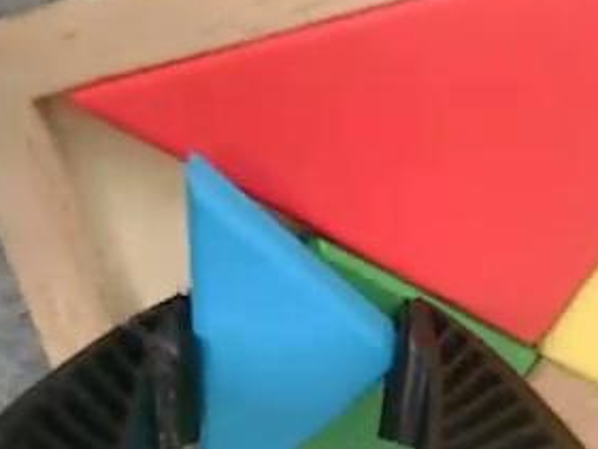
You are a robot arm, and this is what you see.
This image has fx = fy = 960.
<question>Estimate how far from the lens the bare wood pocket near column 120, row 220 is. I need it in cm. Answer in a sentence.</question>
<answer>The range from the camera to the bare wood pocket near column 120, row 220 is 12.9 centimetres.</answer>
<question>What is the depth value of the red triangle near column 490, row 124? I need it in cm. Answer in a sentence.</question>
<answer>The scene depth at the red triangle near column 490, row 124 is 11.8 centimetres.</answer>
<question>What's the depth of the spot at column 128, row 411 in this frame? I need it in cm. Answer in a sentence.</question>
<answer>The spot at column 128, row 411 has a depth from the camera of 10.2 centimetres.</answer>
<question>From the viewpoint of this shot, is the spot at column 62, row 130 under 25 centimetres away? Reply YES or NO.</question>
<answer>YES</answer>
